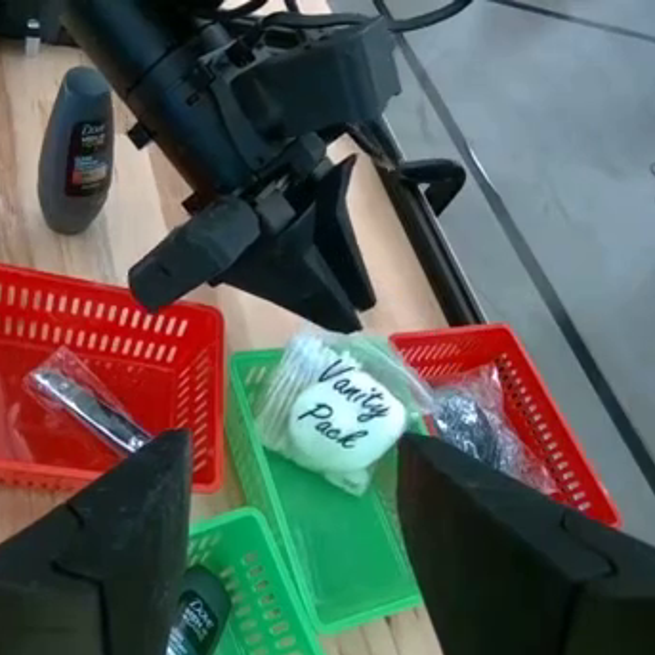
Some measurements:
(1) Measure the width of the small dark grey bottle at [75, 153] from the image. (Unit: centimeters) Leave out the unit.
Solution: 4.1
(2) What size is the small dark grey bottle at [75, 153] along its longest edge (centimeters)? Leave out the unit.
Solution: 10.8
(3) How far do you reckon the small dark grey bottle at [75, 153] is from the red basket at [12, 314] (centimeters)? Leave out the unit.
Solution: 10.5
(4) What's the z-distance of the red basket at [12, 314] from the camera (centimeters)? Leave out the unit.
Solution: 35.2
